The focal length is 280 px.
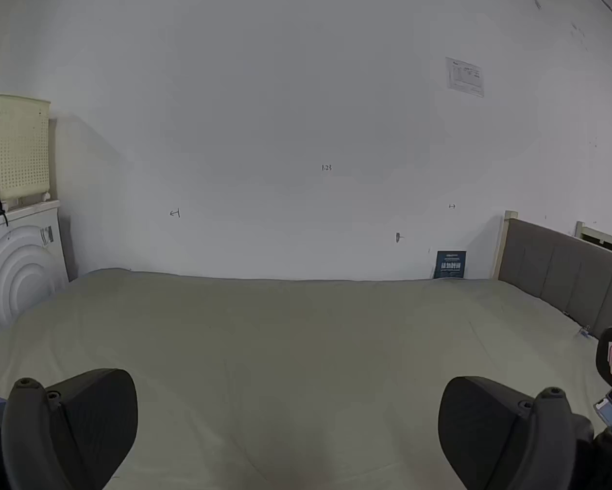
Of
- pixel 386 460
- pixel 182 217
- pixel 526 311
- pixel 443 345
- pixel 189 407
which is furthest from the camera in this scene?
pixel 182 217

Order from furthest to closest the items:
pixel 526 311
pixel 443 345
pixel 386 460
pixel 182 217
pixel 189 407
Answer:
pixel 182 217 > pixel 526 311 > pixel 443 345 > pixel 189 407 > pixel 386 460

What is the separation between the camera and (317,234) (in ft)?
3.748

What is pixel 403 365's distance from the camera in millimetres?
596

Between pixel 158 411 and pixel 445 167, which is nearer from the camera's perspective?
pixel 158 411

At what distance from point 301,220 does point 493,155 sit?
39.34 inches

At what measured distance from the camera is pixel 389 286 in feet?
3.555

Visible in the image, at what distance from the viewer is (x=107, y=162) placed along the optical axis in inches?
38.90

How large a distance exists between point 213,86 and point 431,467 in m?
1.318

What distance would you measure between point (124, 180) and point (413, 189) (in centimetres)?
126.8

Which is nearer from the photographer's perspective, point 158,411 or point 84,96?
point 158,411

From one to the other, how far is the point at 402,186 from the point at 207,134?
83.7 centimetres

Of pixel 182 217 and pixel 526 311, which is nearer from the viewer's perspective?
pixel 526 311

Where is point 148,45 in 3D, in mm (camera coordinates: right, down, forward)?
(-673, -879, 865)

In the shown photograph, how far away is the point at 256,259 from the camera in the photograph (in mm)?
1149

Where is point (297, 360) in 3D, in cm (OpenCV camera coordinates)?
(-1.8, 27.3, 61.4)

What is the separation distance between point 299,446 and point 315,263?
836 millimetres

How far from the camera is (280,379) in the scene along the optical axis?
0.544 meters

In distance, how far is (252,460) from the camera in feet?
1.128

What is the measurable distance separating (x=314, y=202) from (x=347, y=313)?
1.556 feet

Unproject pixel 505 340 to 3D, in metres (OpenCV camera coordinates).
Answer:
(0.602, 0.280, 0.655)

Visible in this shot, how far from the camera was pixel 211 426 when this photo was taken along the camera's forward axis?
0.398 m

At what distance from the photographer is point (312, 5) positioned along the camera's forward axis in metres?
0.881
